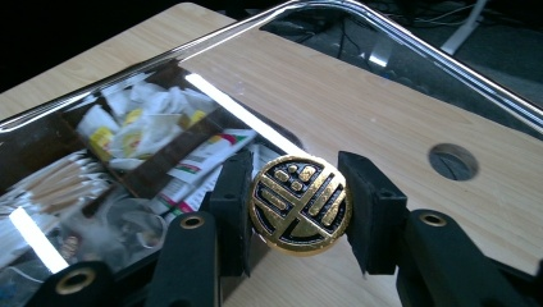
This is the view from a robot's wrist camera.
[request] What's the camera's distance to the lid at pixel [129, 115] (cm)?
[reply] about 29.9 cm
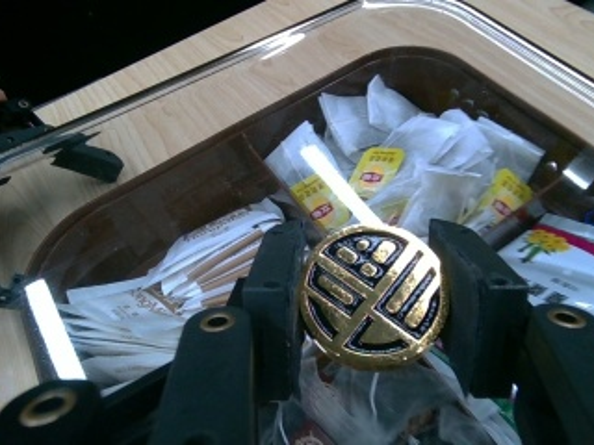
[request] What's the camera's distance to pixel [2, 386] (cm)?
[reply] about 23.3 cm
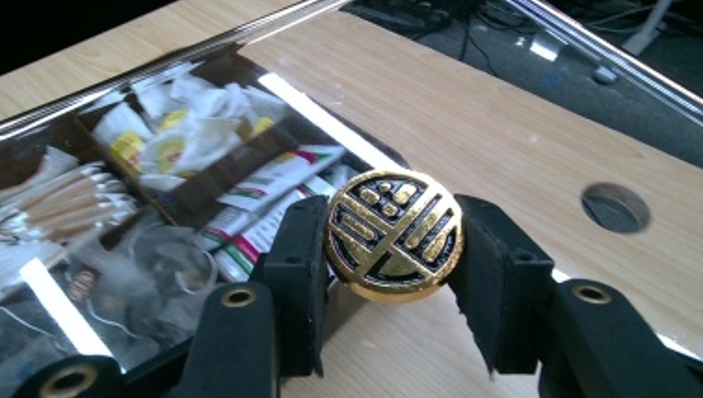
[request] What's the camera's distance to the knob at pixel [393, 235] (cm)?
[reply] about 9.2 cm
